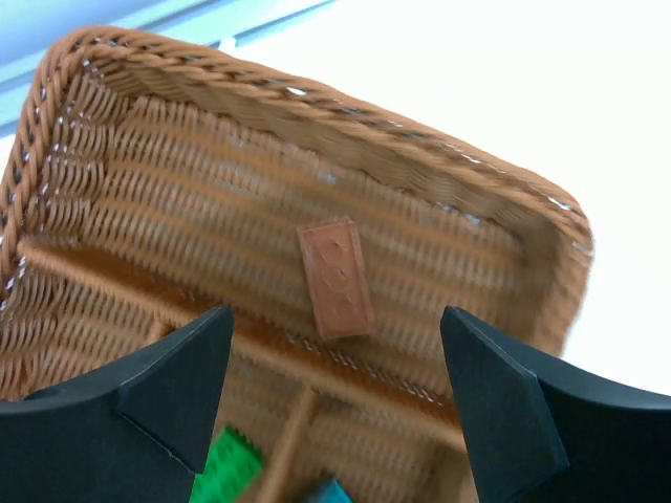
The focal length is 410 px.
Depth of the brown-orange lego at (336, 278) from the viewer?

239 mm

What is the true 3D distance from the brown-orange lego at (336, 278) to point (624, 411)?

188 mm

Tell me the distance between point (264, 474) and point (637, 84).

319 mm

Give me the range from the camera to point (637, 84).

233 mm

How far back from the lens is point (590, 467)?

63 mm

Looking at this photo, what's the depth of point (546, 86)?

238 mm

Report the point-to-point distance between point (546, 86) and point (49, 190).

289 mm

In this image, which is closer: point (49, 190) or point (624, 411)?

point (624, 411)

